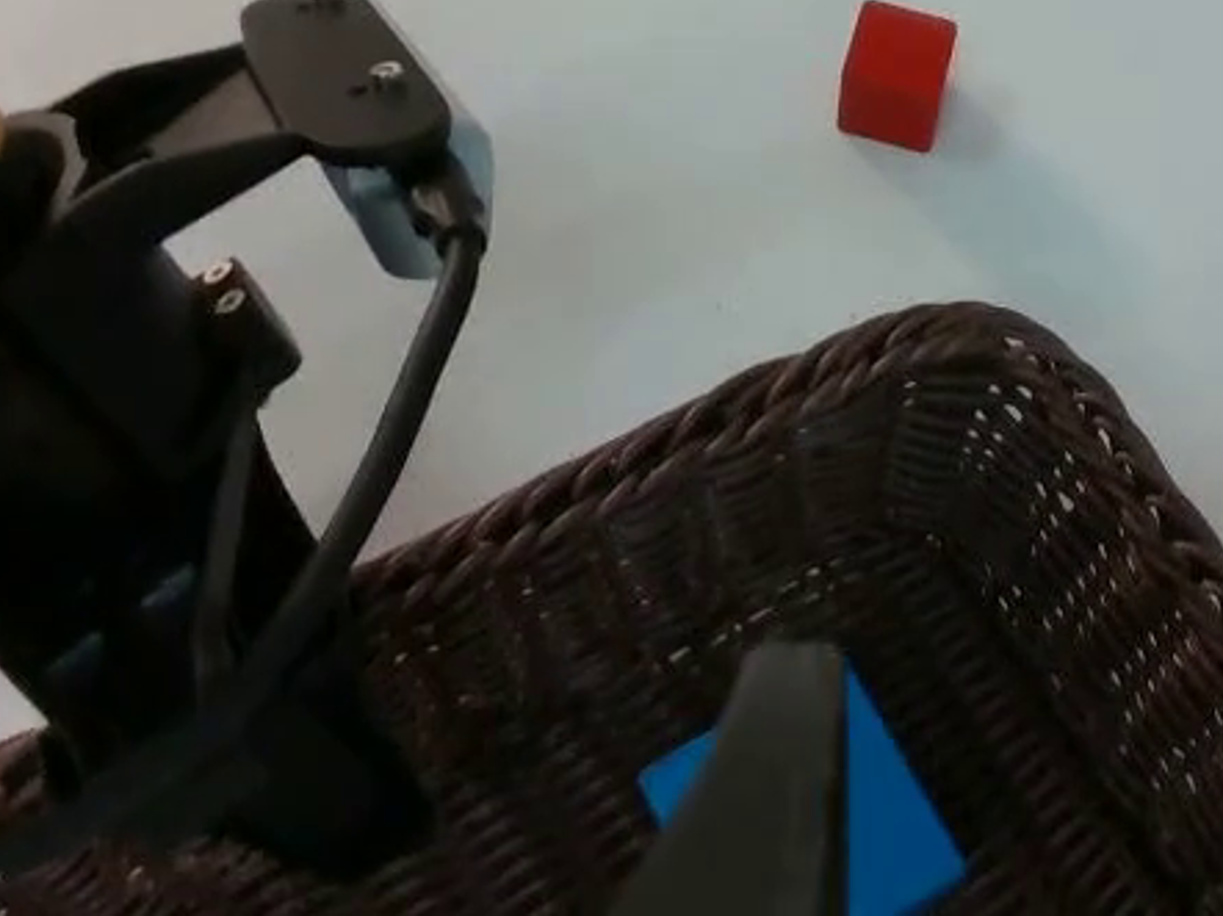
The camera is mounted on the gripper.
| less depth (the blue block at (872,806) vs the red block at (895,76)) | the blue block |
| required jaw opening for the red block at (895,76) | 29 mm |
